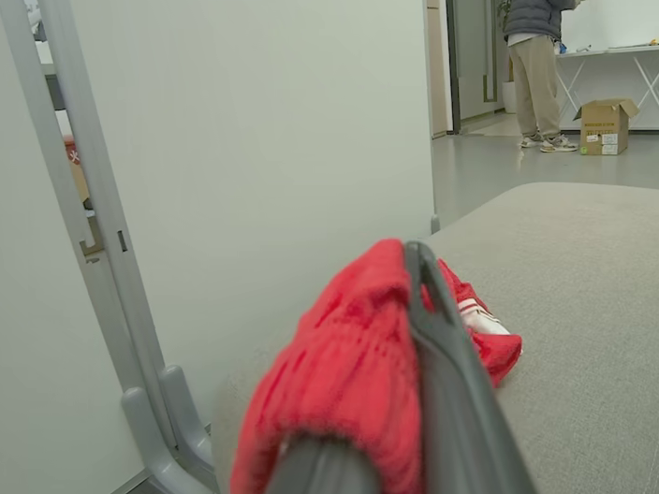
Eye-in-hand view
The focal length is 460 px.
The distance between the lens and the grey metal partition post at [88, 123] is 720 mm.
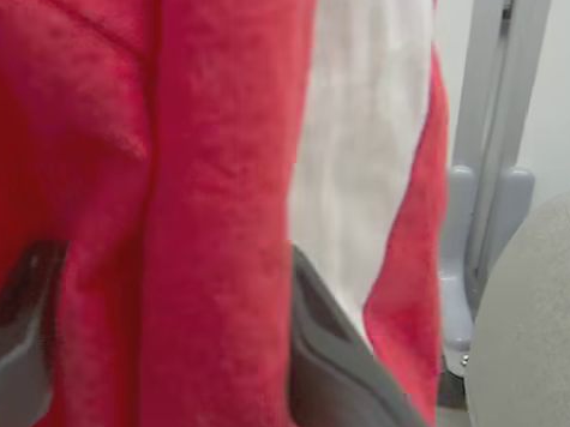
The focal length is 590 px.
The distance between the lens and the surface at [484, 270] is 871 mm.
